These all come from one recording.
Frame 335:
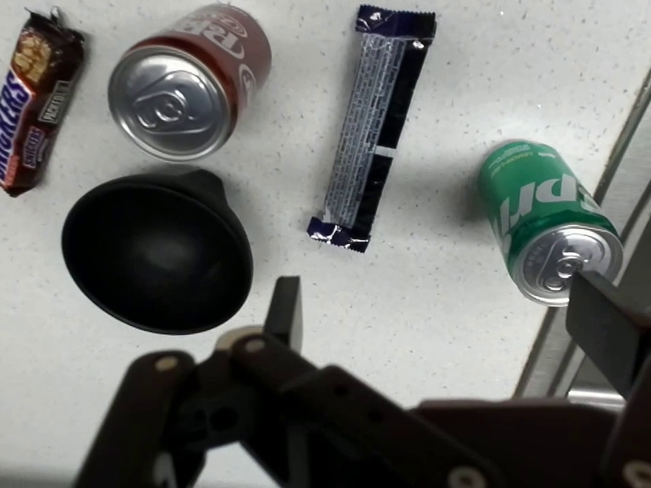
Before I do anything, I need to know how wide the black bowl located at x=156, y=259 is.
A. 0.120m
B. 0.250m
A

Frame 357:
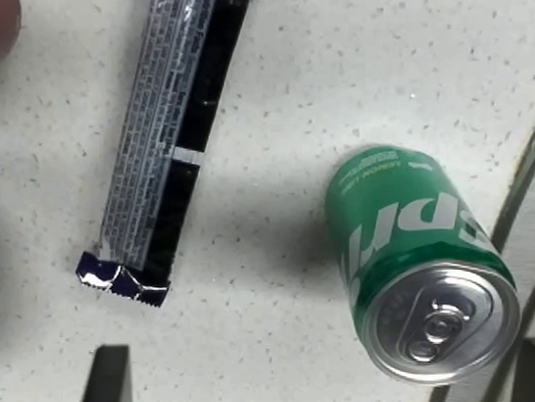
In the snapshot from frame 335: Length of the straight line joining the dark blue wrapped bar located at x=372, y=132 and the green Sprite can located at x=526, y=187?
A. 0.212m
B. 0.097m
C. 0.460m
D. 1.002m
B

